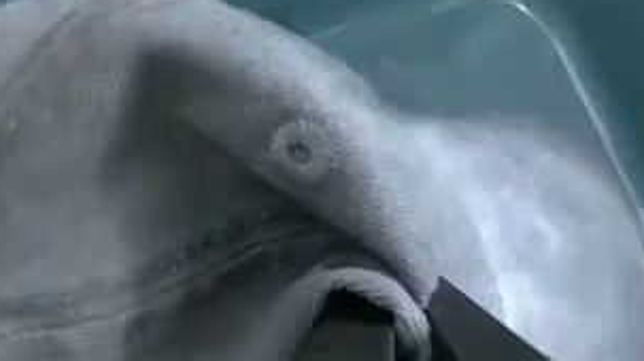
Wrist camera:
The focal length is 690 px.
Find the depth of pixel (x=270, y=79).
~101 millimetres

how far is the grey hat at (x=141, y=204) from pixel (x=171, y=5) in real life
~33 millimetres

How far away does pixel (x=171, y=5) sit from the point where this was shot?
~113 millimetres

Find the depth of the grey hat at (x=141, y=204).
~112 millimetres

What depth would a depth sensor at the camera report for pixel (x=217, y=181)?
~110 millimetres

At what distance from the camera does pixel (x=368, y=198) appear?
~95 millimetres

